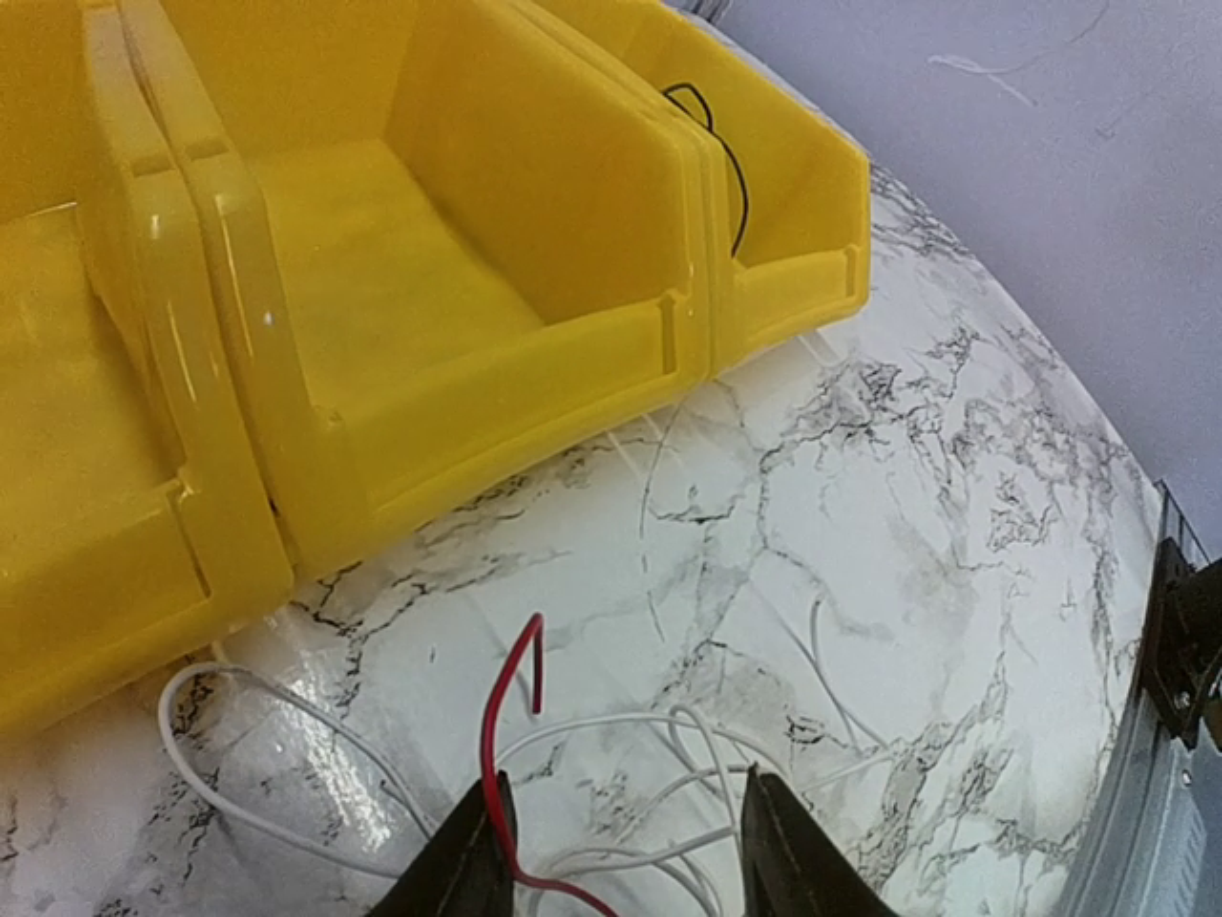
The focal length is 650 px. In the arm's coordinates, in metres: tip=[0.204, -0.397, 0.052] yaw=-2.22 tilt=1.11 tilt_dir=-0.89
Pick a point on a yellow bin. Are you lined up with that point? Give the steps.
Yellow bin: pixel (138, 526)
Where the gripper would land if lowered straight down: (545, 824)
Offset right in the image ≈ -0.085 m
Offset up in the image ≈ 0.029 m
Image right, in the arm's axes = (cos(yaw), sin(yaw)) = (cos(-2.22), sin(-2.22)) = (-0.605, -0.797)
Image up, in the arm's axes = (-sin(yaw), cos(yaw)) = (0.797, -0.605)
Move = offset right · image right + offset up · image up = -0.085 · (-0.605, -0.797) + 0.029 · (0.797, -0.605) = (0.075, 0.050) m
New position = tip + move = (0.204, -0.397) + (0.075, 0.050) = (0.279, -0.347) m
Length of the move = √(0.075² + 0.050²) = 0.090 m
Lined up (within 0.02 m)? 0.090 ≥ 0.02, so no
